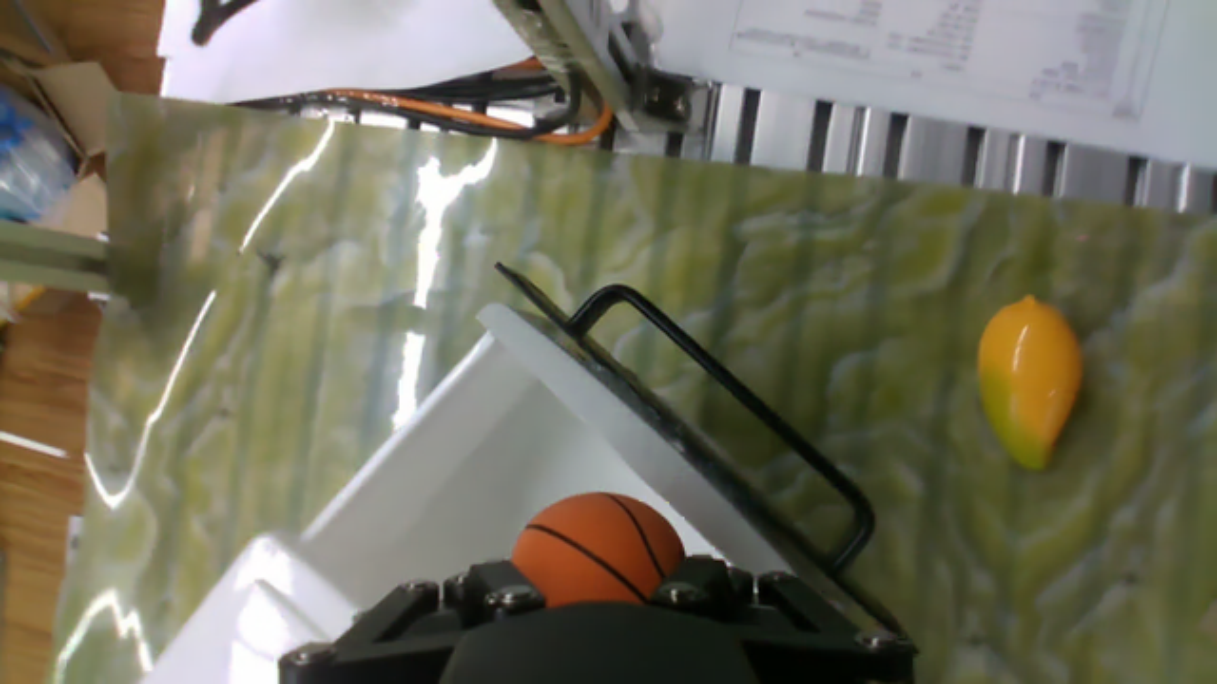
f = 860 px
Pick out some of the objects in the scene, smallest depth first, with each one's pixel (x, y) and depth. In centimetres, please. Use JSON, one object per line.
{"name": "yellow mango", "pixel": [1029, 361], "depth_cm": 41.3}
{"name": "clear plastic bag", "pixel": [37, 164], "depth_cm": 123.4}
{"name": "cardboard box", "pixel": [35, 63], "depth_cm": 131.1}
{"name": "clear plastic bag", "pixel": [8, 299], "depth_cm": 146.9}

